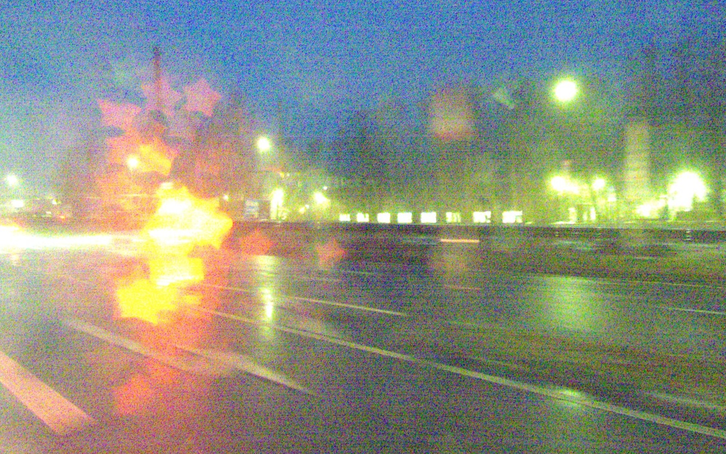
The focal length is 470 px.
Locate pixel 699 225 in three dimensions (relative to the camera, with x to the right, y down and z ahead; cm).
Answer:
(1494, -7, 2156)

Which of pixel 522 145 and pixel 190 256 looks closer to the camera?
pixel 190 256

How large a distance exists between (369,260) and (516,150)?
40.3 m

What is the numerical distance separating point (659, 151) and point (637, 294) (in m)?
40.6

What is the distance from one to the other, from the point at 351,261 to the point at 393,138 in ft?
143

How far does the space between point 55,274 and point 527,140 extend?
4175 centimetres

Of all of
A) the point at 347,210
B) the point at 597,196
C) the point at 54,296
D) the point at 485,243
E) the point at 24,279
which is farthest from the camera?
the point at 347,210

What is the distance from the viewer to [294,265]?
1467cm

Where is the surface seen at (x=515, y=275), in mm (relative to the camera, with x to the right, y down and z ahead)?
(3821, 1175, 12122)

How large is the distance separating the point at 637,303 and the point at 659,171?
4096 centimetres

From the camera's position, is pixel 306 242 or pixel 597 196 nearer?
pixel 306 242

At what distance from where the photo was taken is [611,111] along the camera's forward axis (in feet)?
158

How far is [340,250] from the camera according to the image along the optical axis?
1650 centimetres

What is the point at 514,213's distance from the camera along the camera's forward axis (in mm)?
54019

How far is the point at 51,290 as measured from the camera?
32.9ft

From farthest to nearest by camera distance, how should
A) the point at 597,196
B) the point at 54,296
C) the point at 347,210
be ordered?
the point at 347,210 > the point at 597,196 > the point at 54,296

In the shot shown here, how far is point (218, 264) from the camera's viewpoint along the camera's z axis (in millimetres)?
15189

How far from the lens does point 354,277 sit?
11642 millimetres

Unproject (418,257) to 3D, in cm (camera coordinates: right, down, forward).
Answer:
(164, 88, 1415)

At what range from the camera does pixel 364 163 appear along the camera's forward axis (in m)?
58.2

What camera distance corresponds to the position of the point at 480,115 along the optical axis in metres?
49.0

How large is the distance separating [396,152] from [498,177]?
17532 mm

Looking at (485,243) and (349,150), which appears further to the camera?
(349,150)
